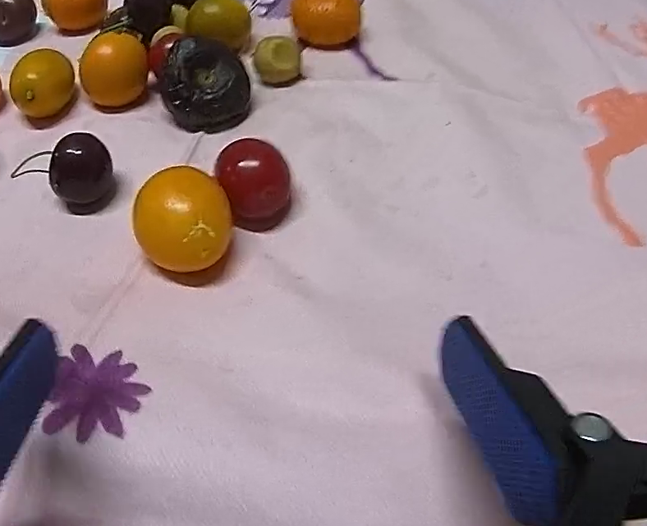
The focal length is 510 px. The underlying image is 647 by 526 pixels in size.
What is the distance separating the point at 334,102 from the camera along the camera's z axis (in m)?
0.242

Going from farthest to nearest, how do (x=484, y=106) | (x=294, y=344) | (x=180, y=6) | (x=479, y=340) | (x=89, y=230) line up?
(x=180, y=6) → (x=484, y=106) → (x=89, y=230) → (x=294, y=344) → (x=479, y=340)

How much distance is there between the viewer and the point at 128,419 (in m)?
0.120

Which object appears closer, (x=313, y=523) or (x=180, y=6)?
(x=313, y=523)

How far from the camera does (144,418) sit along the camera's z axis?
12.1 centimetres

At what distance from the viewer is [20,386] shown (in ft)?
0.283

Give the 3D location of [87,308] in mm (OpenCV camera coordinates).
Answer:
(-77, 17, 155)

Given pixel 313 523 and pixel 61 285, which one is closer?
pixel 313 523

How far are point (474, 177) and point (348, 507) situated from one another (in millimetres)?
147

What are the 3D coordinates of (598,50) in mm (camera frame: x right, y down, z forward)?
(200, -138, 296)

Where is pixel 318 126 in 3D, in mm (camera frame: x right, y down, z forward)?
(-1, -63, 228)

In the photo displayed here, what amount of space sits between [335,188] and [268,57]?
8.9 centimetres

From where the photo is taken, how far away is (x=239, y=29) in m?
0.260

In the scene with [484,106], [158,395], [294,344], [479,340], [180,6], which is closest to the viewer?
[479,340]

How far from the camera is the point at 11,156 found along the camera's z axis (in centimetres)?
21.0

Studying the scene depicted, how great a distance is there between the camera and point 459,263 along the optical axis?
0.180 meters

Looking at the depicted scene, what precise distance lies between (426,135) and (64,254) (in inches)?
6.53

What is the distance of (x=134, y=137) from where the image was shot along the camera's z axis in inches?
8.66

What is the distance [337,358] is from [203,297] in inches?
1.93

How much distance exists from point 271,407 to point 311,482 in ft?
0.079

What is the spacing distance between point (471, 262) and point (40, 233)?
0.167 m

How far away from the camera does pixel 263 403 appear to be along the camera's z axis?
13.4 cm
